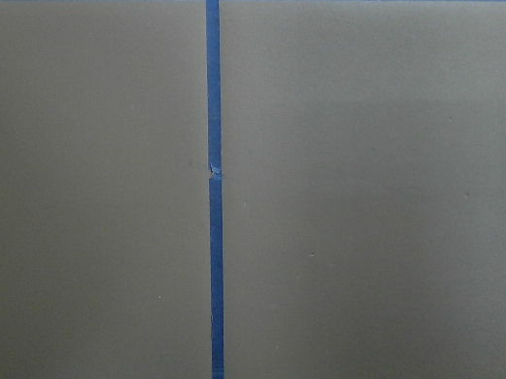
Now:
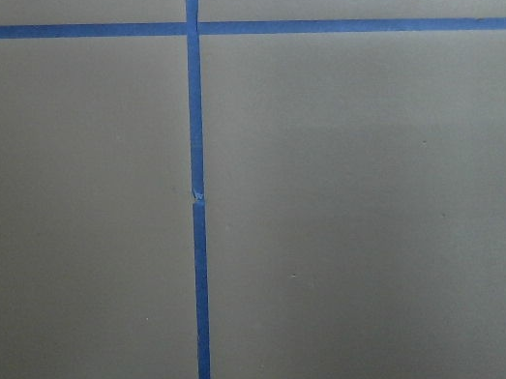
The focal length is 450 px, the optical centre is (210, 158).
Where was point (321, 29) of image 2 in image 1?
out of view
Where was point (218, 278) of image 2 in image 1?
[233, 257]
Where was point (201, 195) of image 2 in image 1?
[218, 170]
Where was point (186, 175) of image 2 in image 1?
[202, 149]
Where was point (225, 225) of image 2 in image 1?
[242, 202]
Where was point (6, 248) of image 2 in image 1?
[13, 223]
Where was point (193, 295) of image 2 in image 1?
[207, 273]
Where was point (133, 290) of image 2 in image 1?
[145, 268]
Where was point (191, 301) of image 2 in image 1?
[205, 279]
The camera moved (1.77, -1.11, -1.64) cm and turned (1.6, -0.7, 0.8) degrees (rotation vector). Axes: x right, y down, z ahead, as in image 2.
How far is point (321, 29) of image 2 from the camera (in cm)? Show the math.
In image 1: out of view, so can't triangulate
Depth ≈ 36.1 cm
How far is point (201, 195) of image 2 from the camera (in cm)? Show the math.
In image 1: (218, 170)
Lens distortion: small
With the camera's turn undone = (218, 170) rotated by (-1.6, 0.7, -0.8) degrees = (224, 182)
Parallax in x = 224 - 201 = 23 px
Pixels from centre = 224 - 210 = 14 px
Depth = (focal length * move right - pixels from centre * move ahead) / parallax = (450 * 1.77 - 14 * (-1.64)) / 23 = (796.5 - (-22.96)) / 23 = 819.46 / 23 = 35.6 cm
